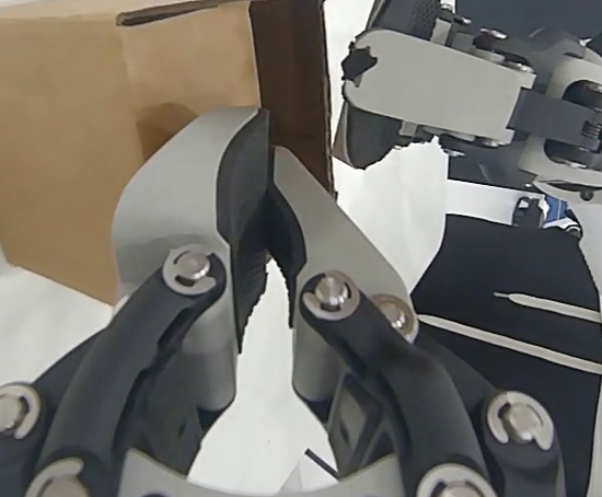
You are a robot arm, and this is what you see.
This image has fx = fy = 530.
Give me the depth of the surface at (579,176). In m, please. 0.178m
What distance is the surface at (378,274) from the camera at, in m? 0.101m
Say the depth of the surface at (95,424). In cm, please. 6.9cm
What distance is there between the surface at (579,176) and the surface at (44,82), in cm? 16.8cm
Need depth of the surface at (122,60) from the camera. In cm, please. 10.5cm
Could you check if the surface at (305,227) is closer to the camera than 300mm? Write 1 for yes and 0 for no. 1
